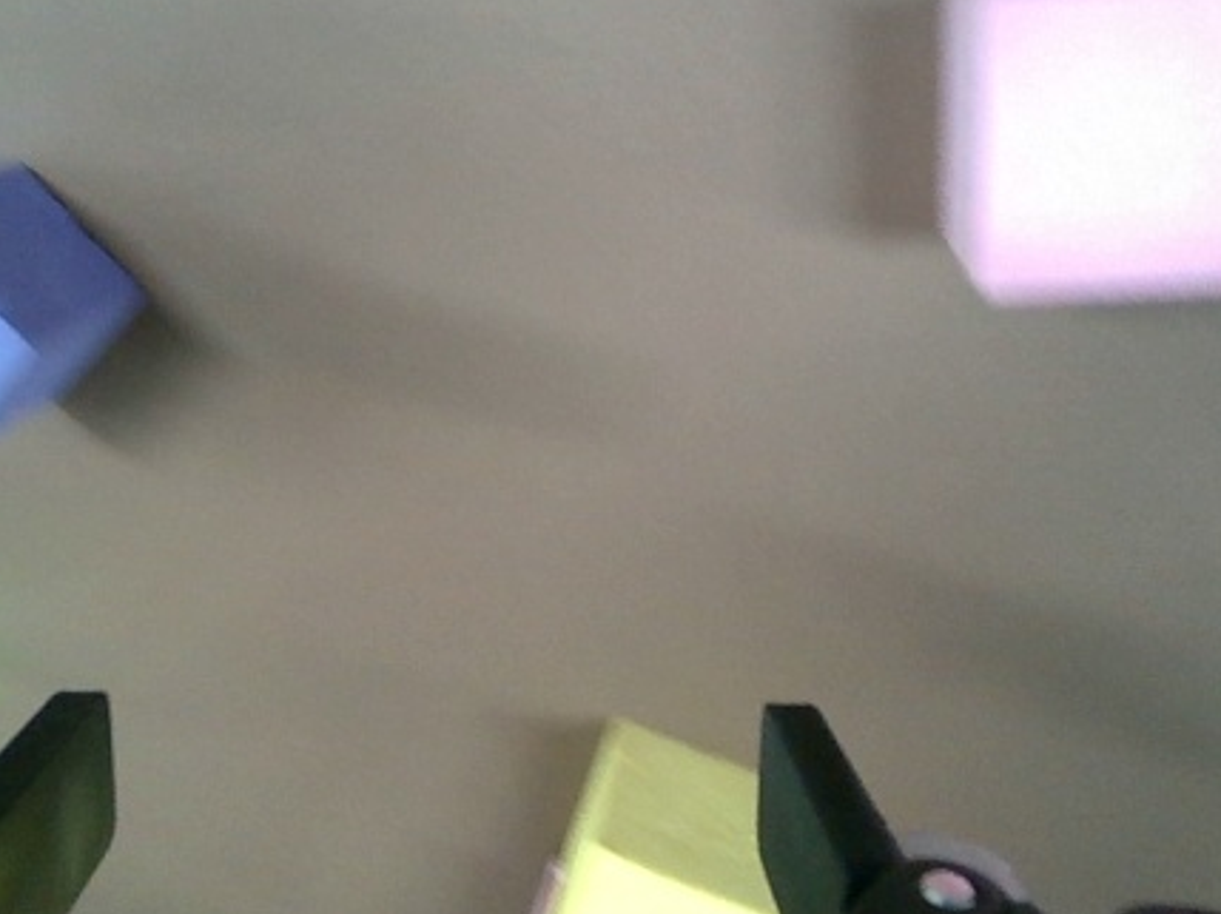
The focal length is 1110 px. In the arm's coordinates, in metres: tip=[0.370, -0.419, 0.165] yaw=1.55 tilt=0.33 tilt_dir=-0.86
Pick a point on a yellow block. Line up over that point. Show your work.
Yellow block: pixel (664, 872)
Spot straight below the gripper: (615, 379)
Gap right in the picture ~ 0.024 m
Gap up in the picture ~ -0.126 m
Picture right, in the arm's axes = (cos(yaw), sin(yaw)) = (cos(1.55), sin(1.55)) = (0.021, 1.000)
Picture up, in the arm's axes = (-sin(yaw), cos(yaw)) = (-1.000, 0.021)
Move = gap right * picture right + gap up * picture up = 0.024 * (0.021, 1.000) + (-0.126) * (-1.000, 0.021) = (0.127, 0.021) m
Goal = tip + move = (0.370, -0.419) + (0.127, 0.021) = (0.497, -0.398) m
Length of the move = sqrt(0.127**2 + 0.021**2) = 0.129 m
Lined up before moving (within 0.02 m)? 0.129 >= 0.02, so no
